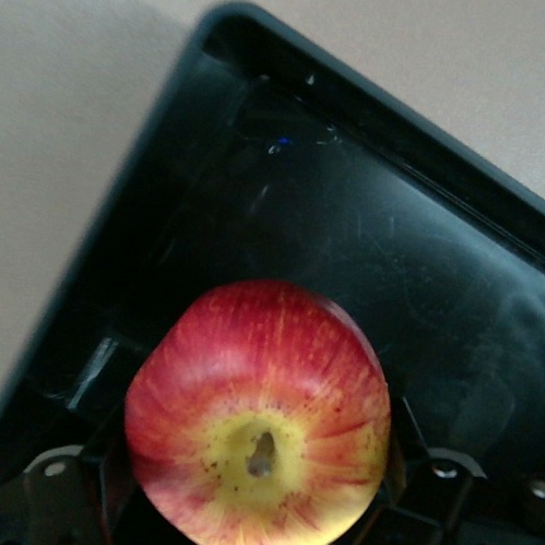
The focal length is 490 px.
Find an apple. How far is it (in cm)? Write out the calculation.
Position in the image: (258, 411)
Endpoints: (125, 412), (390, 412)
Apparent span = 390 - 125 = 265 px
True span ≈ 6.9 cm
Distance = focal length * true span / apparent span = 490 * 6.9 / 265 = 12.8 cm
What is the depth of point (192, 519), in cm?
12.2
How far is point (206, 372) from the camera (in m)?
0.12
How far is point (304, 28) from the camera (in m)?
0.23
